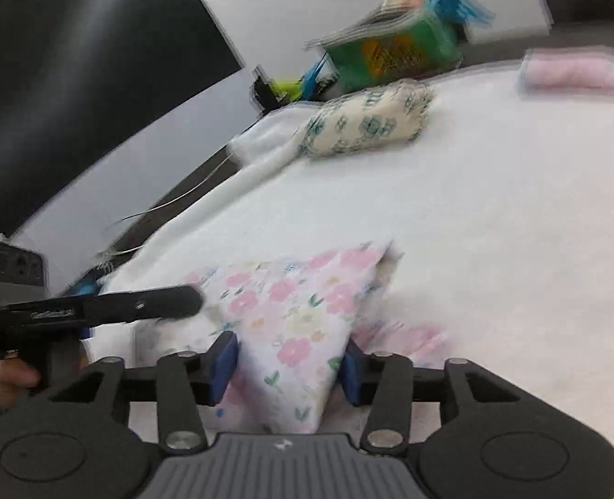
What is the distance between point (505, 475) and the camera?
0.140ft

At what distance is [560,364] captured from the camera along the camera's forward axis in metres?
0.124

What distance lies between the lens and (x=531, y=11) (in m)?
1.502

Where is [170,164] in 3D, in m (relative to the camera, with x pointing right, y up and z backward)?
(-0.867, 0.547, -2.042)

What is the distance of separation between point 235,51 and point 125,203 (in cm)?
147.9

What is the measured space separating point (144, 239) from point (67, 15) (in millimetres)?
1999

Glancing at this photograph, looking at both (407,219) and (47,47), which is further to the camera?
(47,47)

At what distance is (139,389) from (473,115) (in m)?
0.436

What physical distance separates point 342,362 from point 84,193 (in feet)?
6.616

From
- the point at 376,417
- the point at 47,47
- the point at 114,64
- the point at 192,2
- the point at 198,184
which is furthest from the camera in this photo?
the point at 192,2

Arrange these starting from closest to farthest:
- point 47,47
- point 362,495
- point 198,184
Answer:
1. point 362,495
2. point 198,184
3. point 47,47

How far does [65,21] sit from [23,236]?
1.354 meters

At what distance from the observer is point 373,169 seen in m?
0.375

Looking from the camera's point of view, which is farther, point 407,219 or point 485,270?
point 407,219

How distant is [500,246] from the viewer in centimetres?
20.2

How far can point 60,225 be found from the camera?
154.9 cm

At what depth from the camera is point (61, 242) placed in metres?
1.559

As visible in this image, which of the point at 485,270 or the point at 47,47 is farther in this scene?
the point at 47,47

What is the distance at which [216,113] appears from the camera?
227.4 centimetres

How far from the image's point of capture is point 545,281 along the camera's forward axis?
163 mm

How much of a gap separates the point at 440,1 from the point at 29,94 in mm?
2011

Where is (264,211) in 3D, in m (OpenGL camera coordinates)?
(-0.052, 0.047, -0.424)

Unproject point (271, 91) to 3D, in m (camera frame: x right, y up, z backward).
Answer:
(-0.087, 0.407, -0.824)
